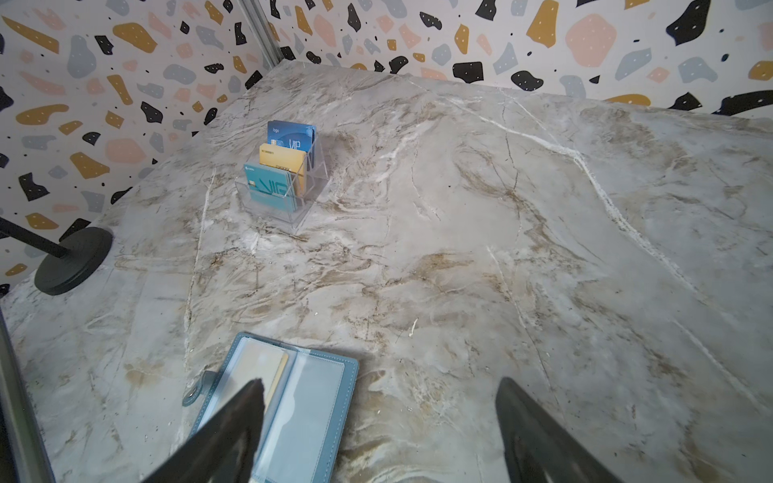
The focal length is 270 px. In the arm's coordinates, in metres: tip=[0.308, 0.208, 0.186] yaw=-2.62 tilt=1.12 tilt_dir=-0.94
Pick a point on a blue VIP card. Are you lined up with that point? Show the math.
Blue VIP card: at (269, 182)
Where the gripper would land if lowered straight down: (425, 432)
Gap right in the picture: about -0.186 m
Gap up in the picture: about 0.266 m
Picture right, in the arm's axes = (cos(yaw), sin(yaw)) = (cos(-2.62), sin(-2.62)) = (-0.867, -0.498)
Picture up, in the arm's axes = (-sin(yaw), cos(yaw)) = (0.498, -0.867)
Move = gap right * picture right + gap up * picture up = -0.186 * (-0.867, -0.498) + 0.266 * (0.498, -0.867) = (0.294, -0.138) m
Target = tip + move = (0.308, 0.208) + (0.294, -0.138) = (0.602, 0.070) m
Length of the move = sqrt(0.294^2 + (-0.138)^2) = 0.325 m
Lined up (within 0.02 m)? 0.325 >= 0.02, so no
